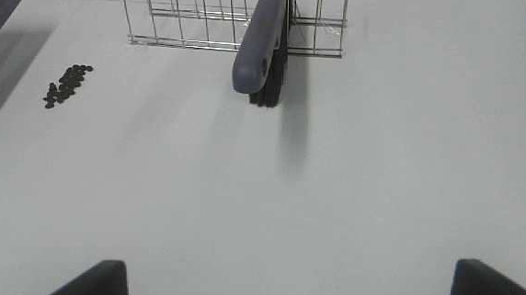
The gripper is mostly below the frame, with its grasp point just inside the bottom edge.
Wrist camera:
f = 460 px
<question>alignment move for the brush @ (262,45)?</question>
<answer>Left 17 mm; up 31 mm</answer>
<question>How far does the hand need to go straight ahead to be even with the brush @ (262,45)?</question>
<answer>335 mm</answer>
